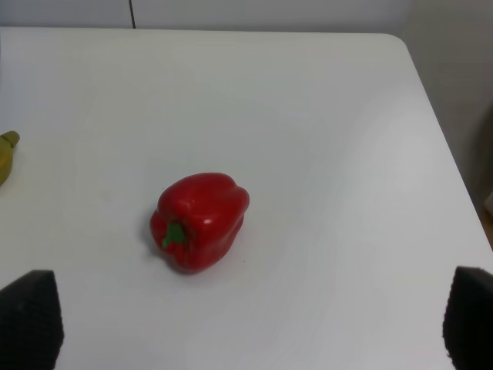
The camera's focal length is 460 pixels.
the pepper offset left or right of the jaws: left: 42 millimeters
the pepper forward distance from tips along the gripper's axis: 237 millimeters
